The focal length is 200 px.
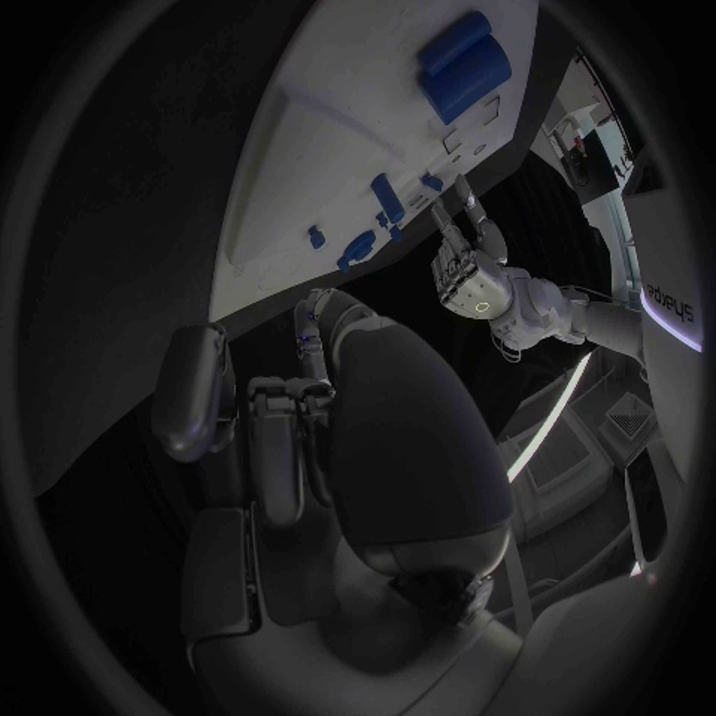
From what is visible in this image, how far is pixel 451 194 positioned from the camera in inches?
15.11

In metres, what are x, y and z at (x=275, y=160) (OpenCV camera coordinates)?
(-0.040, -0.082, 0.081)

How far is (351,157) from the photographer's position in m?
0.11

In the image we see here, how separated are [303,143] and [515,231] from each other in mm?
1694

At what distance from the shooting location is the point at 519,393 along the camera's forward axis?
48.42 inches

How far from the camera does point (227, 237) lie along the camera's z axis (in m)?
0.12

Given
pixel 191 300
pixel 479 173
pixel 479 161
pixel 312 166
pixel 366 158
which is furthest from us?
pixel 479 173

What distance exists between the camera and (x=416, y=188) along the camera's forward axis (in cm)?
24.3

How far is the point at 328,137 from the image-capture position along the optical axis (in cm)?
8.8

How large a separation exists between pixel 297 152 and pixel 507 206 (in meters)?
1.71

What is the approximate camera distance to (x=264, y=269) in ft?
0.65

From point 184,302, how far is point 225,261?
5.5 cm

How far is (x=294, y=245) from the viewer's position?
0.559 ft

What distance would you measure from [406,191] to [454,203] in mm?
361

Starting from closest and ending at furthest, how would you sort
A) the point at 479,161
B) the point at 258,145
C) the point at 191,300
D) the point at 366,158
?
the point at 258,145
the point at 366,158
the point at 191,300
the point at 479,161

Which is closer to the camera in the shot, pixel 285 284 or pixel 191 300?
pixel 191 300

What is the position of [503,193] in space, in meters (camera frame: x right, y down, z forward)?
(1.110, -0.961, 1.034)

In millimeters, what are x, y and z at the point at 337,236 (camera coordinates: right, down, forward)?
(-19, -127, 247)

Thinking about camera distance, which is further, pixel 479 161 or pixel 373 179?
pixel 479 161

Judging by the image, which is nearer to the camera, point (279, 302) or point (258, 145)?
point (258, 145)

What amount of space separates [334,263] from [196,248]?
25.5 cm

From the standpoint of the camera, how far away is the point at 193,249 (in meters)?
0.11

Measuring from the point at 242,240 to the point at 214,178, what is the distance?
40 mm
